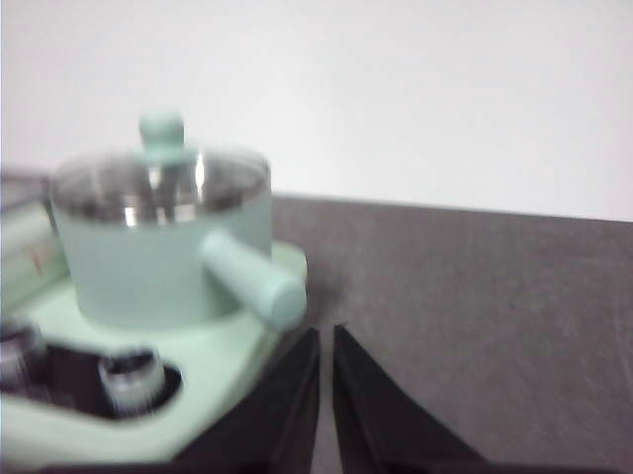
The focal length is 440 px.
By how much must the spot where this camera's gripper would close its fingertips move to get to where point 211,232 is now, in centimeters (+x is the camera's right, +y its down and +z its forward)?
(-7.6, -3.2, 17.3)

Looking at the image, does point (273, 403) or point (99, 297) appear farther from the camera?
point (99, 297)

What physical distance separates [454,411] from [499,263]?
0.268 metres

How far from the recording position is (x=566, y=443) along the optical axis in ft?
0.962

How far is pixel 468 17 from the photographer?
0.612m

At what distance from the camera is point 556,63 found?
60.7 centimetres

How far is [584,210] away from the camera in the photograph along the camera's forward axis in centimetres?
66.8

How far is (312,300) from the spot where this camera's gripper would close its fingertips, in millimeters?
343

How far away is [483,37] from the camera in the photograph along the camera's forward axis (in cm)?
61.7

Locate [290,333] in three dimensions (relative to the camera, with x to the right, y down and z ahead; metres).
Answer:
(-0.031, 0.090, 0.409)

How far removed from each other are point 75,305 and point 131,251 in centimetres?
10.5

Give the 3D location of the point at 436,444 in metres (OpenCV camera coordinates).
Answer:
(0.017, 0.033, 0.070)

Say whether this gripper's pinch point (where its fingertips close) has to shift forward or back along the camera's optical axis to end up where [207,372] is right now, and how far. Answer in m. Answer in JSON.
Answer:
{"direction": "forward", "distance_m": 0.155}

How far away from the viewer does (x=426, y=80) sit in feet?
2.160

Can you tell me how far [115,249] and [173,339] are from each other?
0.240 feet

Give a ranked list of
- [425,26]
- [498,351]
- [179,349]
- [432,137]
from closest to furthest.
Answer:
1. [179,349]
2. [498,351]
3. [425,26]
4. [432,137]

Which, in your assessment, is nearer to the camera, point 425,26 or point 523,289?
point 523,289

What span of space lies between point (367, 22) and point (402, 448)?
2.212 ft

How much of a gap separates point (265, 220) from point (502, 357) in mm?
229

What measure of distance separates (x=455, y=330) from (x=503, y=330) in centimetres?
4.4

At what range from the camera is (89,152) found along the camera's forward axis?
33.45 inches

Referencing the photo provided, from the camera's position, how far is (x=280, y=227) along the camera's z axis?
65.3 cm

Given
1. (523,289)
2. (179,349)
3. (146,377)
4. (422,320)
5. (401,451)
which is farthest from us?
(523,289)

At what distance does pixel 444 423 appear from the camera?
311mm

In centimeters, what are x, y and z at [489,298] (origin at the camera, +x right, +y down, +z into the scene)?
(17.1, 6.6, 46.5)

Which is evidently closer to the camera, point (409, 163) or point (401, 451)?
point (401, 451)

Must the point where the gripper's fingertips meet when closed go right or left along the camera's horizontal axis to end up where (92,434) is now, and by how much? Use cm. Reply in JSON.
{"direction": "left", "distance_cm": 12.2}
